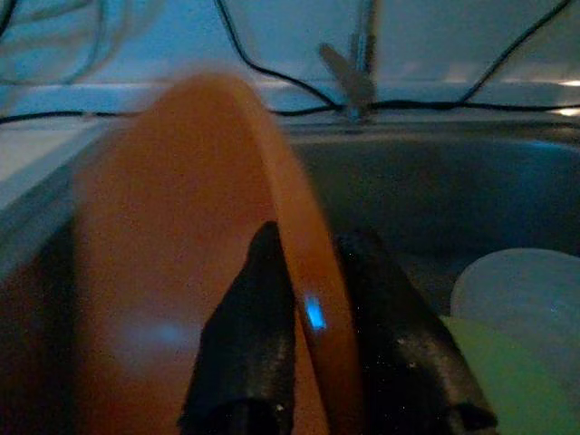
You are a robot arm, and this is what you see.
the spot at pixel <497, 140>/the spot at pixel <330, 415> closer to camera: the spot at pixel <330, 415>
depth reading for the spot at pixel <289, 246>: 7.0 centimeters
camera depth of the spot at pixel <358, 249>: 7.7 centimeters
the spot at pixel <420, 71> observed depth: 39.8 centimeters
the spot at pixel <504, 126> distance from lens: 35.0 centimeters
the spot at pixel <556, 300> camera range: 28.5 centimeters
